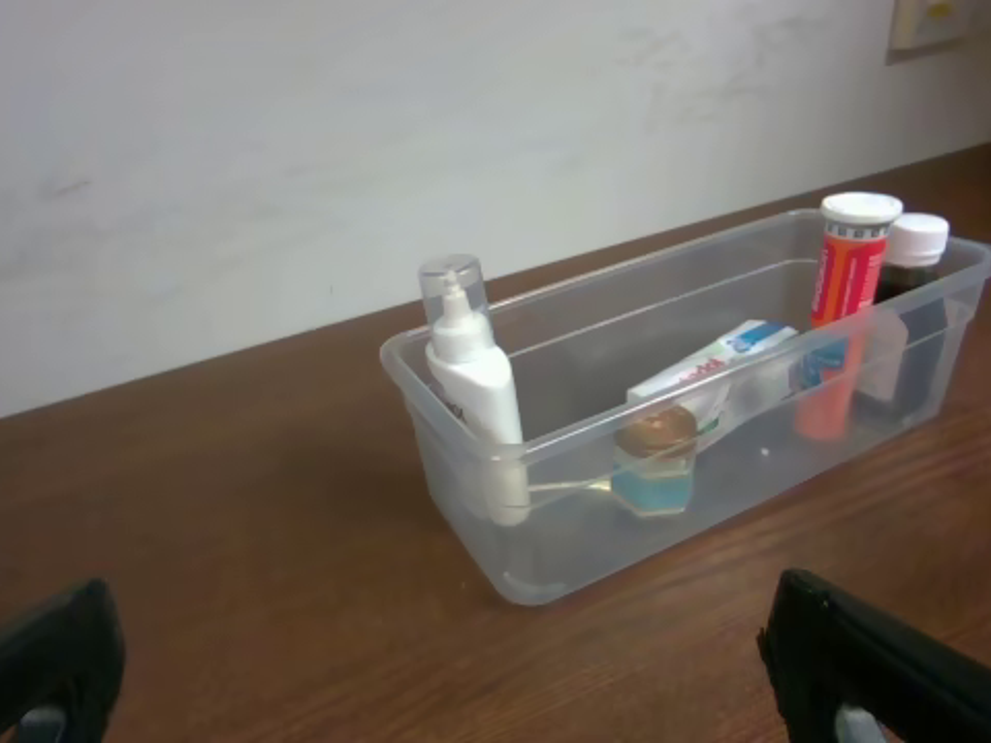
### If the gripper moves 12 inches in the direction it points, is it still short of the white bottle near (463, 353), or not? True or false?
false

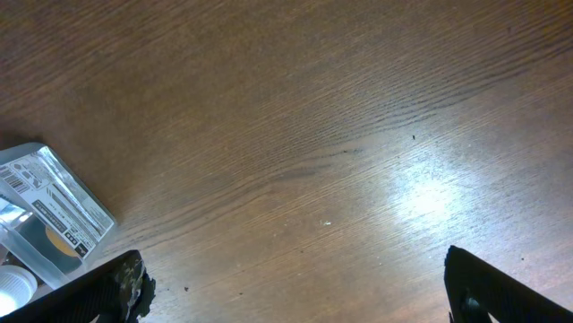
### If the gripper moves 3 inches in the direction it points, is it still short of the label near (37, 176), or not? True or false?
true

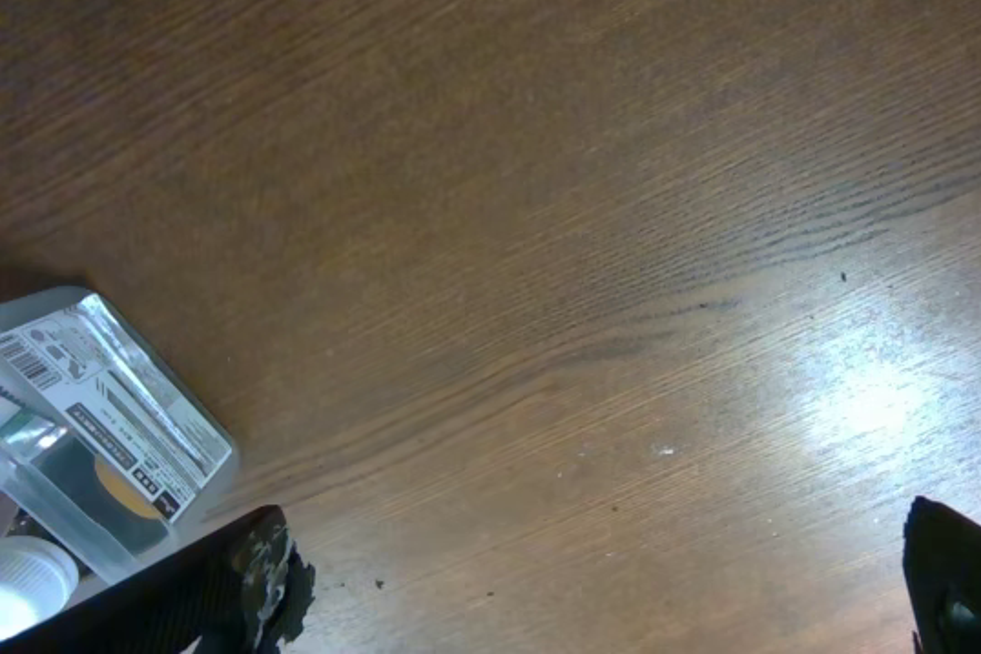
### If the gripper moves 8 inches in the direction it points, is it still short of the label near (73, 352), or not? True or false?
false

